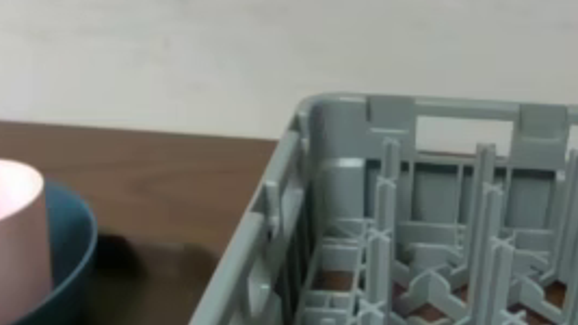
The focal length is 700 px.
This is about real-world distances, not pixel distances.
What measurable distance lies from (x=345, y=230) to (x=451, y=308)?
0.097m

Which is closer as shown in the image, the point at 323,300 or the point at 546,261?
the point at 323,300

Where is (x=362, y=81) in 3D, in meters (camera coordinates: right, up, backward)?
(0.064, 0.067, -0.602)

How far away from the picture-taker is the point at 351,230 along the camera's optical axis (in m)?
0.446

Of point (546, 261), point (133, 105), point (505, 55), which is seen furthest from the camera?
point (133, 105)

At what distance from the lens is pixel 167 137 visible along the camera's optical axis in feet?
2.141

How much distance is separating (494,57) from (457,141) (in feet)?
0.266

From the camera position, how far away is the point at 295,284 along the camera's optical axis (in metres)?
0.365

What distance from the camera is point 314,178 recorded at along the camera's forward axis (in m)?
0.430

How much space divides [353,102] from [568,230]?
150 millimetres

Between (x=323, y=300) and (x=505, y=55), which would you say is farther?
(x=505, y=55)

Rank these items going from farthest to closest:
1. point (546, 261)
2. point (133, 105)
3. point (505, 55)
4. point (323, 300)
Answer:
point (133, 105), point (505, 55), point (546, 261), point (323, 300)

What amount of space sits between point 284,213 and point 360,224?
0.108 metres

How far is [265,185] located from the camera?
32.6 centimetres

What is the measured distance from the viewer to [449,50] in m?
0.574

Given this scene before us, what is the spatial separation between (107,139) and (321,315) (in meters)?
0.342

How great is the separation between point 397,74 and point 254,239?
0.338 metres

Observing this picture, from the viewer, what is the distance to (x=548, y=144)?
0.420 meters

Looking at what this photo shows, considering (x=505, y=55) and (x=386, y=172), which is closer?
(x=386, y=172)

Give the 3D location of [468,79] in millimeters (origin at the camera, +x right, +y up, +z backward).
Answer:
(149, 69, -579)

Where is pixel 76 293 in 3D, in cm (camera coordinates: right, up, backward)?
(-10.5, -6.7, -36.5)

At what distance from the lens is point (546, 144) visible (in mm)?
420

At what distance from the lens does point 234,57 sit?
0.621 metres
